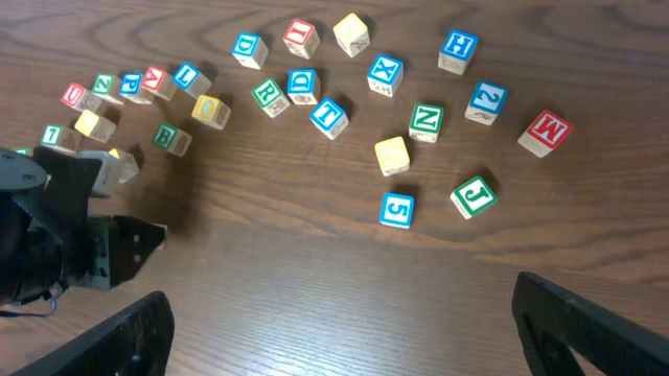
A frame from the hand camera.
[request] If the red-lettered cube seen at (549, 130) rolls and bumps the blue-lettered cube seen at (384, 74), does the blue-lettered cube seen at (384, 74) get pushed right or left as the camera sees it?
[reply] left
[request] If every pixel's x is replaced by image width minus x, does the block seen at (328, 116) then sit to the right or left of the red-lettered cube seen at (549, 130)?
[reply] right
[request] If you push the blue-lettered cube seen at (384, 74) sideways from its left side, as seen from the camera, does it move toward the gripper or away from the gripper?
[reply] away from the gripper
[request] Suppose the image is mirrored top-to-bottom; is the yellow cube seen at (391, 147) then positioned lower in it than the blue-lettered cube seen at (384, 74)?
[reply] no
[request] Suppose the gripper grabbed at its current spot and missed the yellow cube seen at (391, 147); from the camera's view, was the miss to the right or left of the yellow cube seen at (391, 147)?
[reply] left
